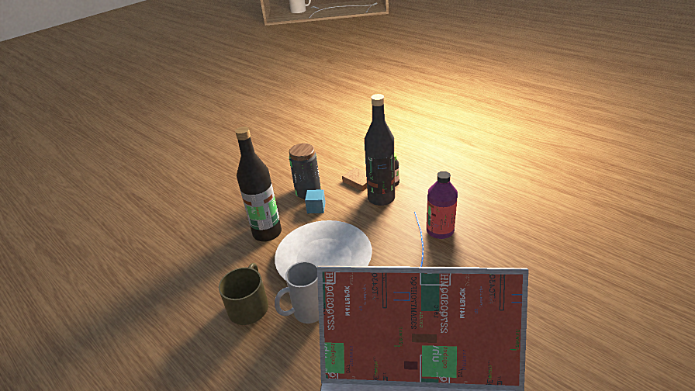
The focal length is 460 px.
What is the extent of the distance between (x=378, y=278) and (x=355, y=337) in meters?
0.117

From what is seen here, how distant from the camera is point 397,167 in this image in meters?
1.266

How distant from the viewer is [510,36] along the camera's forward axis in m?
2.148

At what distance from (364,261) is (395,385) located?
0.309m

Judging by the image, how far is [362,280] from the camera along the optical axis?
2.605 ft

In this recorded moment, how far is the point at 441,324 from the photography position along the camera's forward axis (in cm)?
79.0

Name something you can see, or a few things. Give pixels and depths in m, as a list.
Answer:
- block (315, 201): 1.206 m
- bottle (257, 190): 1.062 m
- mug (242, 288): 1.014 m
- jar (304, 169): 1.217 m

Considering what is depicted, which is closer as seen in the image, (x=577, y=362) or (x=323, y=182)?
(x=577, y=362)

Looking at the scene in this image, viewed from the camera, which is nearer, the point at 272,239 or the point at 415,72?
the point at 272,239

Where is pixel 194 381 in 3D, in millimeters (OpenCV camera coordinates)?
(-290, 351, 867)

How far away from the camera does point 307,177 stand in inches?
48.55

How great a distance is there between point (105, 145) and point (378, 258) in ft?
3.669

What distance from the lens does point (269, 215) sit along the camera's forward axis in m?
1.117

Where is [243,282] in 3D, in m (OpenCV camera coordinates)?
(-0.227, 0.189, 1.004)

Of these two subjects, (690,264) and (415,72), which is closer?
(690,264)

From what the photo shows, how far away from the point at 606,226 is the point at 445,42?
1321mm

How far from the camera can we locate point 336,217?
1.212 metres

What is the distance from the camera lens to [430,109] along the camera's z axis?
5.391 ft
